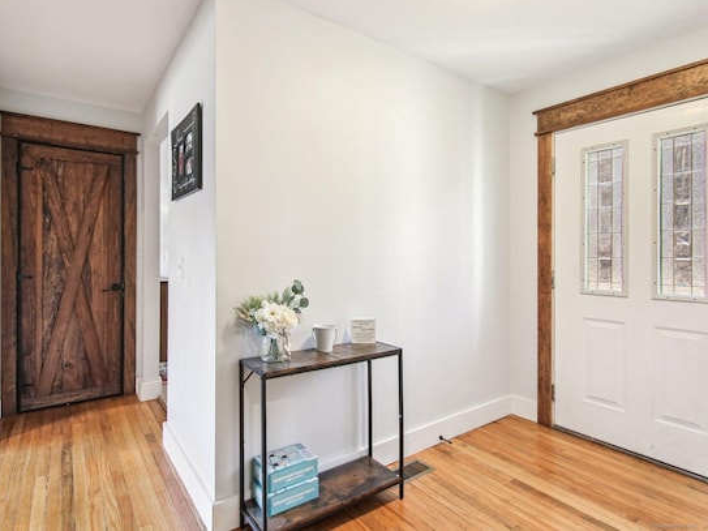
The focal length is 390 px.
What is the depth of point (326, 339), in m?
1.948
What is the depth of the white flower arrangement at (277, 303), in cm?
179.0
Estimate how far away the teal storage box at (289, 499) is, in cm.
176.7
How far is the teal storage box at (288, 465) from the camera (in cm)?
180.1
